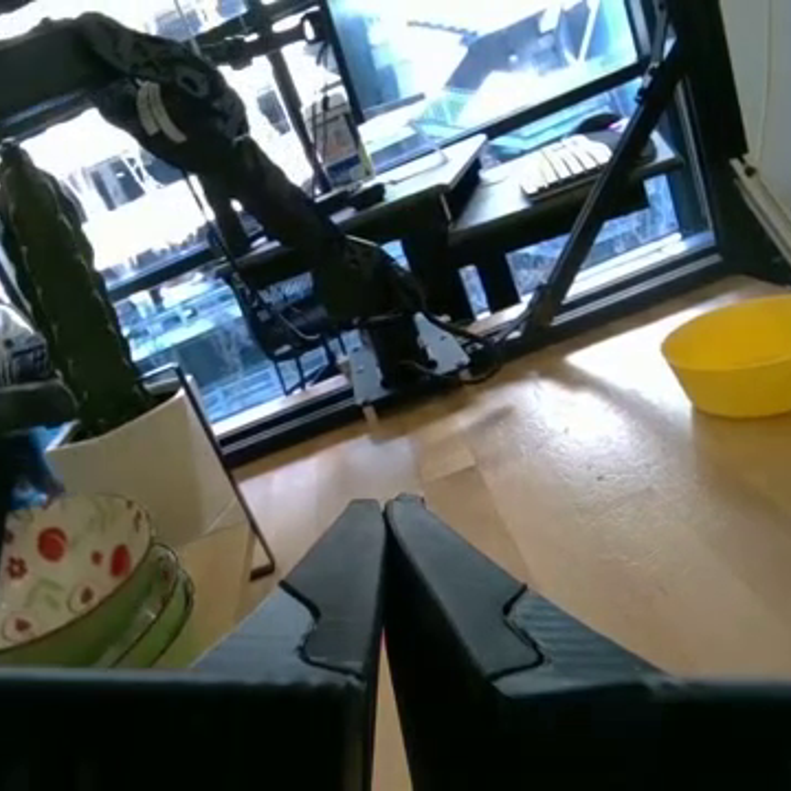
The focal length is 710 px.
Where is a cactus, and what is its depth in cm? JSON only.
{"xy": [42, 238], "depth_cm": 55.0}
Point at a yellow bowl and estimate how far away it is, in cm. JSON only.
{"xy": [776, 330], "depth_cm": 53.1}
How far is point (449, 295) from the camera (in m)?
1.162
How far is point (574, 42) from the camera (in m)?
3.083
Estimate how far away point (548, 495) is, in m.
0.503
